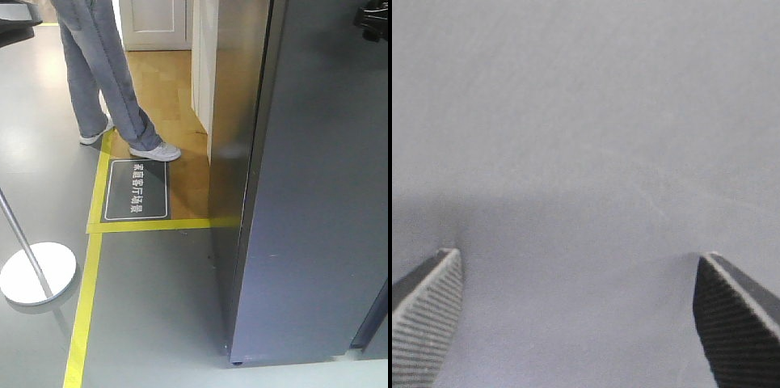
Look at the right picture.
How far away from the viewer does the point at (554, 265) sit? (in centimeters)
~12.6 cm
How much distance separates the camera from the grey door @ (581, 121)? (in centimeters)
~10.7 cm
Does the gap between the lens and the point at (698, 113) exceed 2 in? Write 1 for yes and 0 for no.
1
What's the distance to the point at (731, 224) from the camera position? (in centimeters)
~12.6 cm
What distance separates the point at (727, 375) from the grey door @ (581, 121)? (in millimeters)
~73 mm
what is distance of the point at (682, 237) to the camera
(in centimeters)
~12.7 cm
